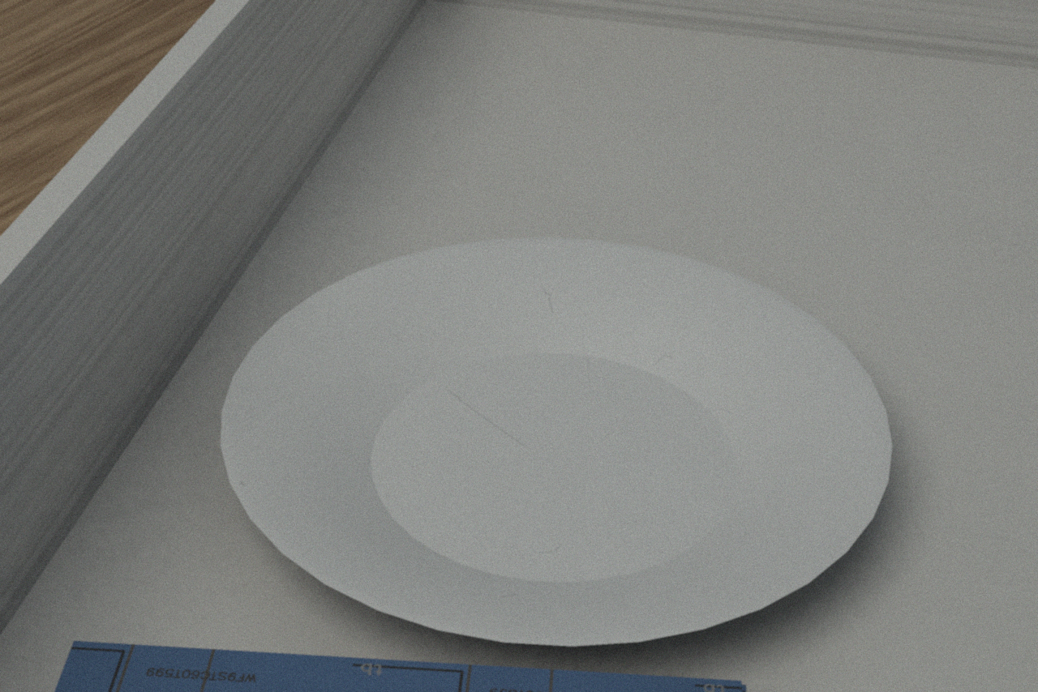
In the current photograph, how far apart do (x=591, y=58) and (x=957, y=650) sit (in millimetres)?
287

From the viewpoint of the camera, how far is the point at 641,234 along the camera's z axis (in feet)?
1.649

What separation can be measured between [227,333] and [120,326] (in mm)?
56

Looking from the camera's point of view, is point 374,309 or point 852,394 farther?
point 374,309

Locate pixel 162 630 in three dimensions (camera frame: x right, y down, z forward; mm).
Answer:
(-74, 59, 368)

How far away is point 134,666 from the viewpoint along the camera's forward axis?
1.109ft

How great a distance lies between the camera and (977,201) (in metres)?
0.522

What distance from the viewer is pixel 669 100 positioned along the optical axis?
0.572m

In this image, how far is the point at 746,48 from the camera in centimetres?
60.5

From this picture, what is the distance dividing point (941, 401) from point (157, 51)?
30.2cm

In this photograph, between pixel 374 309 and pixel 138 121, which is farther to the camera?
pixel 374 309

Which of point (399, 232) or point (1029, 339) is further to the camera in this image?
point (399, 232)

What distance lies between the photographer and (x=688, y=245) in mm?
498

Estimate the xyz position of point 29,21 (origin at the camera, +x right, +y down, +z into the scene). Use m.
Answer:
(-0.172, -0.114, 0.619)

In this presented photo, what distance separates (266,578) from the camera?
0.382m

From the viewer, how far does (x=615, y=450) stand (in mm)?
414

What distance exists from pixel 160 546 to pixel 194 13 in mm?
290
